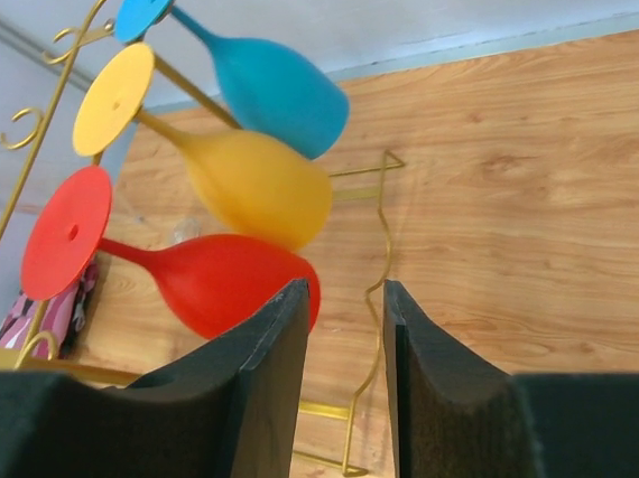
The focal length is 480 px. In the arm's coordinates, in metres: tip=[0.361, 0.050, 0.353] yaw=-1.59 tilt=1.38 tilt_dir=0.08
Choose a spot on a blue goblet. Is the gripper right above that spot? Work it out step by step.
Blue goblet: pixel (284, 100)
Going straight down, the gripper lands at: (541, 411)
Gap right in the image: about -0.110 m
Gap up in the image: about 0.198 m
Image right, in the arm's axes = (cos(yaw), sin(yaw)) = (cos(-1.59), sin(-1.59)) = (-0.019, -1.000)
Image up, in the arm's axes = (-sin(yaw), cos(yaw)) = (1.000, -0.019)
Move = gap right * image right + gap up * image up = -0.110 * (-0.019, -1.000) + 0.198 * (1.000, -0.019) = (0.200, 0.106) m
Goal = tip + move = (0.361, 0.050) + (0.200, 0.106) = (0.561, 0.156) m
Distance to move = sqrt(0.200^2 + 0.106^2) = 0.226 m
Lined up (within 0.02 m)? 0.226 >= 0.02, so no
